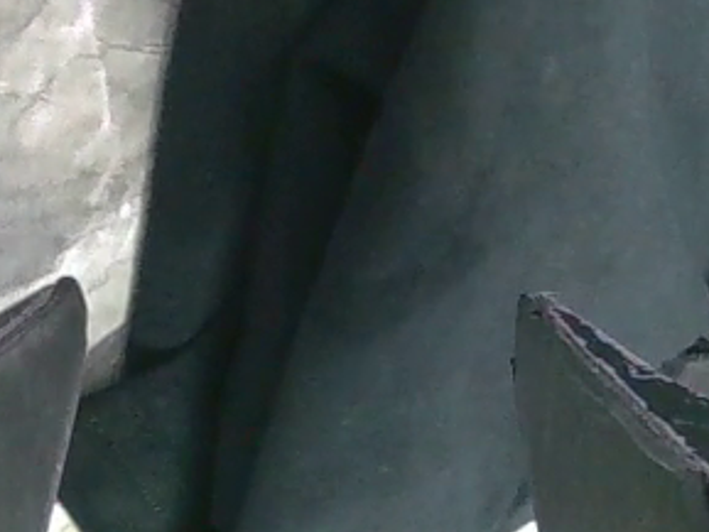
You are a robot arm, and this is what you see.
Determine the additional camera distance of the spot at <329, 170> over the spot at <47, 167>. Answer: Roughly 1.0 inches
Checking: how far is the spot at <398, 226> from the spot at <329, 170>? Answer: Roughly 0.8 inches
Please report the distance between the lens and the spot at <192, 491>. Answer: Roughly 8.0 inches
